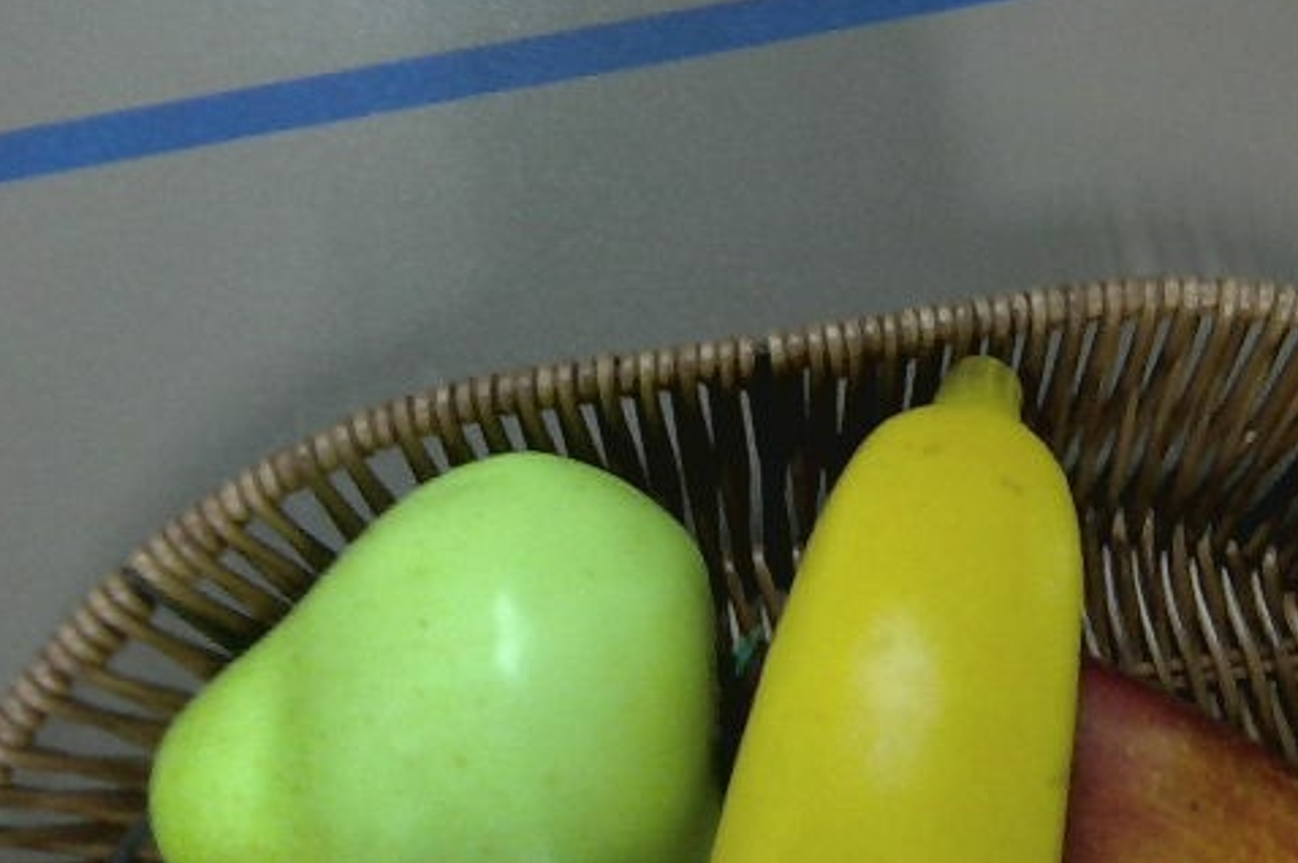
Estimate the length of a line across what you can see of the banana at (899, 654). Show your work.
True size ≈ 3.8 cm
Opposite edges: (771, 642), (1077, 672)
Size in the image = √((1077 − 771)² + (672 − 642)²) = 307 px
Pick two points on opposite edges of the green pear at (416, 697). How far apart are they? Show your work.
True size ≈ 8.2 cm
Opposite edges: (196, 697), (712, 697)
Size in the image = 712 − 196 = 516 px
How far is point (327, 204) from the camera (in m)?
0.261
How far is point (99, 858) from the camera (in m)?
0.210
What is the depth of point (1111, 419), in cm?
22.5
